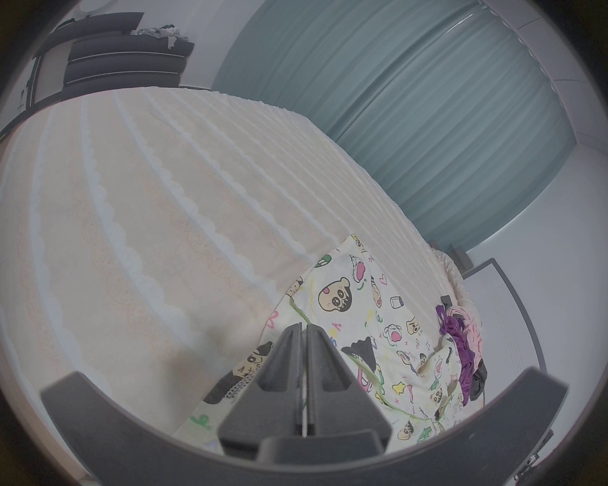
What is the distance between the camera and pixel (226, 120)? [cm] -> 31.0 cm
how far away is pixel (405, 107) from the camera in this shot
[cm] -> 91.7 cm
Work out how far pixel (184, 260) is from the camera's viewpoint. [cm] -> 12.0 cm
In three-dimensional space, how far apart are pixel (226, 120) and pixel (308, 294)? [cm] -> 41.5 cm
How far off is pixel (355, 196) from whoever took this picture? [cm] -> 50.8 cm
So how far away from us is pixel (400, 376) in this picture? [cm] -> 16.9 cm
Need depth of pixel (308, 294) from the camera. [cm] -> 17.3 cm
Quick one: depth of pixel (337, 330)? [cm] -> 16.4 cm
